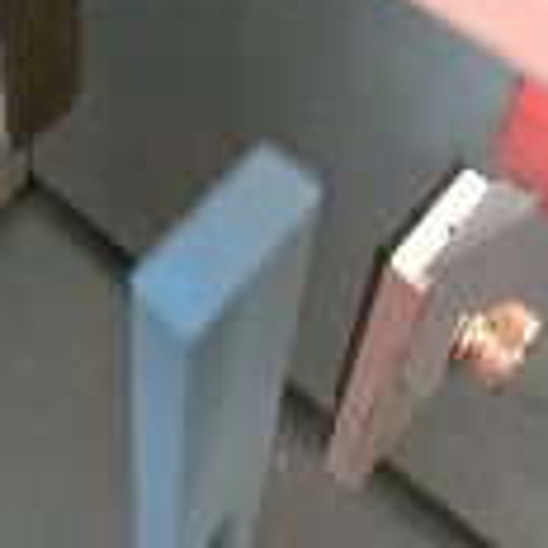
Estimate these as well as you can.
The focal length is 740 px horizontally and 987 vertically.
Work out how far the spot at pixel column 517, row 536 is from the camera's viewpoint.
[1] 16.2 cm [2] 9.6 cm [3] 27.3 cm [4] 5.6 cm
3
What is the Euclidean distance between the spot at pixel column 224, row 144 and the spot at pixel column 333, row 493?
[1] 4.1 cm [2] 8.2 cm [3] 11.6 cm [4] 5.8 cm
3
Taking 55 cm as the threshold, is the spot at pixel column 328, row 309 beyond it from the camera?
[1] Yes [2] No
2
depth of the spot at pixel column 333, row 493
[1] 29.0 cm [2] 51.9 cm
1
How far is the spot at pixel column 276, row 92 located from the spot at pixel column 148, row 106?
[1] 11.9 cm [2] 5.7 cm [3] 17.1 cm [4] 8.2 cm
2
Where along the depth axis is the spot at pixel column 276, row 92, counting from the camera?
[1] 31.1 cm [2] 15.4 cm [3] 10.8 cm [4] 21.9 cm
1
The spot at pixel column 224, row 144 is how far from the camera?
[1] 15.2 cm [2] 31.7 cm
2
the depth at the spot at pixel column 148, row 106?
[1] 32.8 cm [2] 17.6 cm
1
